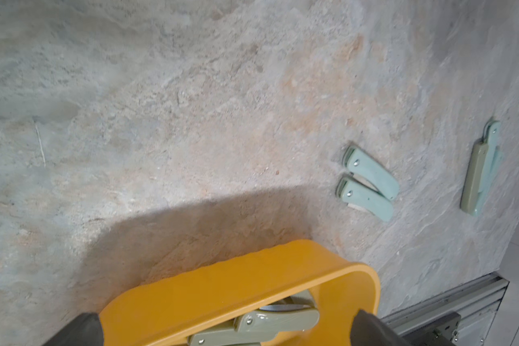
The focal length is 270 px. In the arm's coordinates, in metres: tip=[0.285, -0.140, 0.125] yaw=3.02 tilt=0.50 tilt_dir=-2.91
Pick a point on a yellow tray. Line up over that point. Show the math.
Yellow tray: at (150, 319)
Going straight down, the gripper lands at: (154, 200)
Error right in the picture ≈ -0.017 m
Error up in the picture ≈ -0.051 m
Picture right, in the arm's axes = (cos(yaw), sin(yaw)) = (cos(3.02), sin(3.02)) = (-0.993, 0.121)
Picture up, in the arm's axes = (-sin(yaw), cos(yaw)) = (-0.121, -0.993)
Move = error right * picture right + error up * picture up = -0.017 * (-0.993, 0.121) + (-0.051) * (-0.121, -0.993) = (0.023, 0.049) m
Target = tip + move = (0.285, -0.140) + (0.023, 0.049) = (0.308, -0.091) m
Length of the move = sqrt(0.023^2 + 0.049^2) = 0.054 m
Lined up before moving (within 0.02 m)? 0.054 >= 0.02, so no
